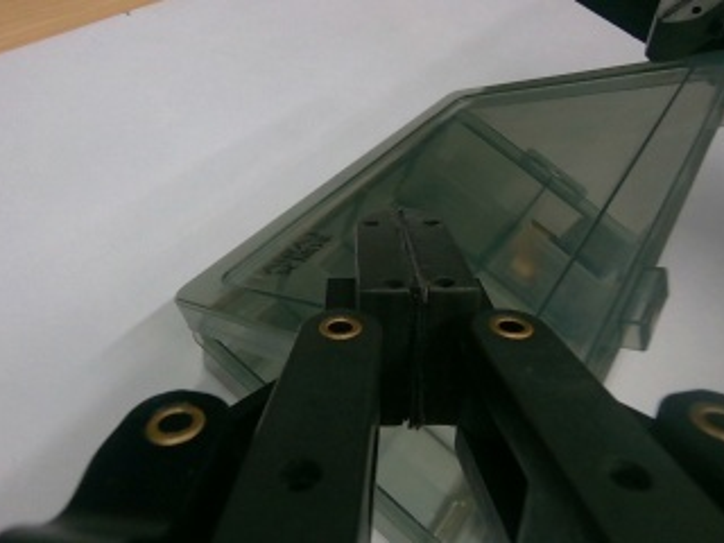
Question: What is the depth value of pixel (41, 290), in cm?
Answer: ~20.3 cm.

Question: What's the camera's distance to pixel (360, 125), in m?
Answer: ~0.315 m.

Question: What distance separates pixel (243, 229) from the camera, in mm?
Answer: ~247 mm.

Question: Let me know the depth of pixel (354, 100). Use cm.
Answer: ~32.6 cm.

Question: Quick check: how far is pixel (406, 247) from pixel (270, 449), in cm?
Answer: ~5.7 cm.

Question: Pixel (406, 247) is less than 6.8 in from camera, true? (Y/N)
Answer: Y.

